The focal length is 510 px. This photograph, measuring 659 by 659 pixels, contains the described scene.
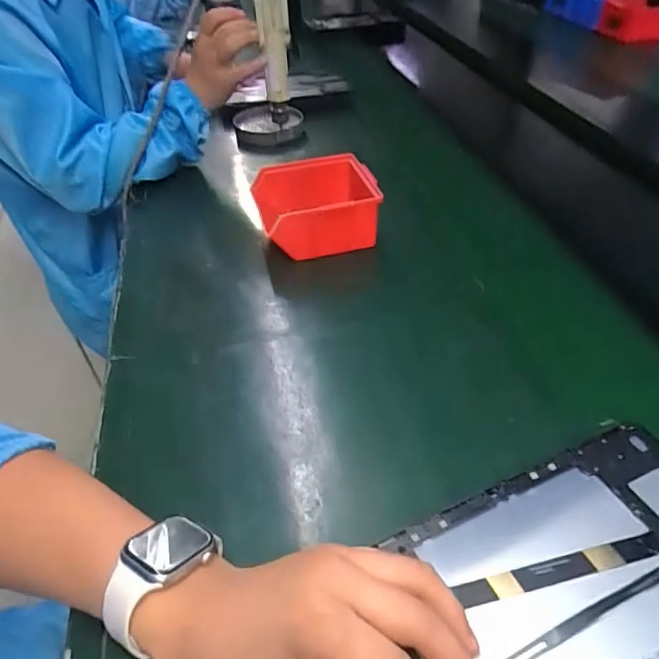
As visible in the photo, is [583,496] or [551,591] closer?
[551,591]

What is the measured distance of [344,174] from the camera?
63.6cm

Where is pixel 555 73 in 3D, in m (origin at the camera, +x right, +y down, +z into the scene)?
(0.580, -0.657, 1.342)

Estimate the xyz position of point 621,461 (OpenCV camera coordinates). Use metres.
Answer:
(0.198, 0.090, 0.343)

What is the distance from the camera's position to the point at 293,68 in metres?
0.99

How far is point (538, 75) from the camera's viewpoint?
1335 millimetres

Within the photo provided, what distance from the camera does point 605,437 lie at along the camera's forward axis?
0.36 meters

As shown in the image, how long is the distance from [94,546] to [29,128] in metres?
0.57

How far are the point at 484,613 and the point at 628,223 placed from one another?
0.80 metres

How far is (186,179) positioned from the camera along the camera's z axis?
785mm

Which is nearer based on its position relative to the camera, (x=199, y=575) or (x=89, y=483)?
(x=199, y=575)

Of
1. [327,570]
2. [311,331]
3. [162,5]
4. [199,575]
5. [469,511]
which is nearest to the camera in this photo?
[327,570]

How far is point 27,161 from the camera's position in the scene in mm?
674

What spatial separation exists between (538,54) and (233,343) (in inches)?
48.09

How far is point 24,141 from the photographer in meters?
0.65

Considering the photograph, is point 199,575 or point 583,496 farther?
point 583,496

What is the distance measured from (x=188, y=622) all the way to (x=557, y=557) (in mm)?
214

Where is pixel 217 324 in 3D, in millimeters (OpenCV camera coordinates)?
(-113, -4, 508)

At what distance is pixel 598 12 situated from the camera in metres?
1.20

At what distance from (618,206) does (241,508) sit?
82.8 cm

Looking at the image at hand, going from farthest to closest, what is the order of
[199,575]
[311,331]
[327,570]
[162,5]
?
1. [162,5]
2. [311,331]
3. [199,575]
4. [327,570]

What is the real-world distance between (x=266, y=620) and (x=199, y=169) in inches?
27.49

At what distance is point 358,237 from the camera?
0.59 m
